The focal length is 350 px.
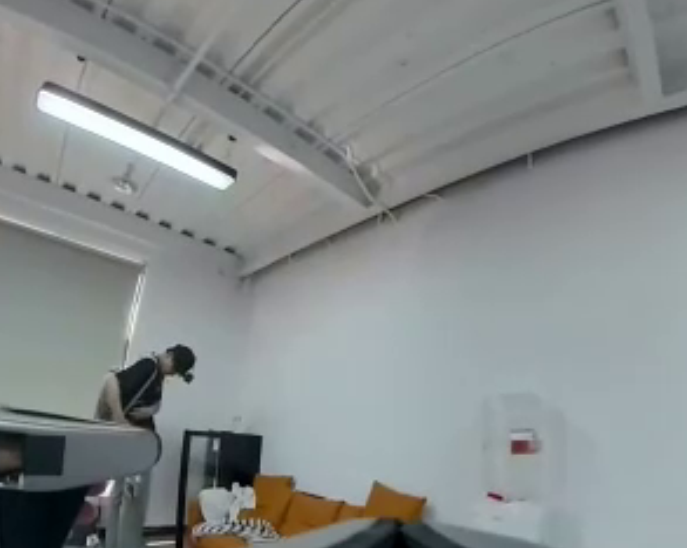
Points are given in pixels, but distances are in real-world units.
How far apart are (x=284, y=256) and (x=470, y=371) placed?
2136mm

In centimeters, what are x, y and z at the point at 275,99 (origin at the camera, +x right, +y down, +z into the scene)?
(-40.9, -102.6, 205.2)

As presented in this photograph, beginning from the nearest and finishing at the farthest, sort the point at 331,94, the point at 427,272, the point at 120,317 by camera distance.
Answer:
the point at 331,94 < the point at 427,272 < the point at 120,317

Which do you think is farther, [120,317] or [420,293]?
[120,317]

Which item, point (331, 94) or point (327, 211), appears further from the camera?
point (327, 211)

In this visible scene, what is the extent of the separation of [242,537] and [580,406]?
214.2 cm

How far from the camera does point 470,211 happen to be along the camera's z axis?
2.154m

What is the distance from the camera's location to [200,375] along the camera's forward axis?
10.879 ft

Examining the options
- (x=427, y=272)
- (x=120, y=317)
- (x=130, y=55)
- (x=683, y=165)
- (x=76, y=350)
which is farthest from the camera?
(x=120, y=317)

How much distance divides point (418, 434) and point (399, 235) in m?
1.382

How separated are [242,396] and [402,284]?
2.061 metres

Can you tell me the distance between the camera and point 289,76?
6.205 feet

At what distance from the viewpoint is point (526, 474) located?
1.146 m

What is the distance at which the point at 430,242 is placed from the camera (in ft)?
7.534

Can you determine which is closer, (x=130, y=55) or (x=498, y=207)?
(x=130, y=55)

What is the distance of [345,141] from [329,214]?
780 millimetres

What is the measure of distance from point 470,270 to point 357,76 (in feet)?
4.090

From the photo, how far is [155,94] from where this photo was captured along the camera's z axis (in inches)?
69.11

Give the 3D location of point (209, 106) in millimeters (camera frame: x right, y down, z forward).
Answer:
(-738, -927, 1897)

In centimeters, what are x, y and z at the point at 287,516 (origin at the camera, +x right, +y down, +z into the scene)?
(-42.5, 159.6, 202.7)

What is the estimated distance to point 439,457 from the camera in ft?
5.457

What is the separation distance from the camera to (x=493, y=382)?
1623mm

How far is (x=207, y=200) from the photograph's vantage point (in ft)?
9.930
